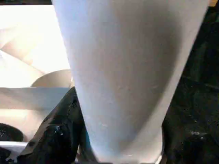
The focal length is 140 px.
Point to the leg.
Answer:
(126, 78)

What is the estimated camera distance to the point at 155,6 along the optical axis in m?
0.036
